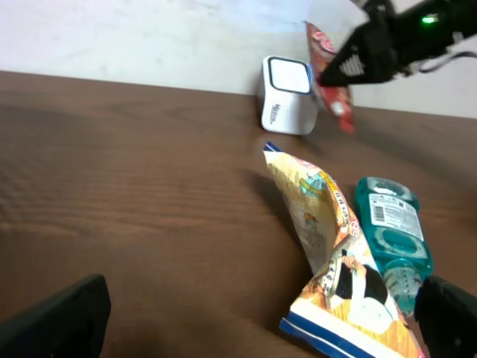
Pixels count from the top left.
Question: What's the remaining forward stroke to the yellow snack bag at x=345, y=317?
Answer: 2.7 inches.

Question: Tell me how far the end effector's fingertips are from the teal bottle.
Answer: 11.9 inches from the fingertips.

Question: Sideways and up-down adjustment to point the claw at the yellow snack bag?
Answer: Roughly 2.1 inches right and 3.6 inches down.

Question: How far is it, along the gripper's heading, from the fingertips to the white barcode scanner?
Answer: About 17.4 inches.

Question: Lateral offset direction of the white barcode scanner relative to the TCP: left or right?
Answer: I'd say right.

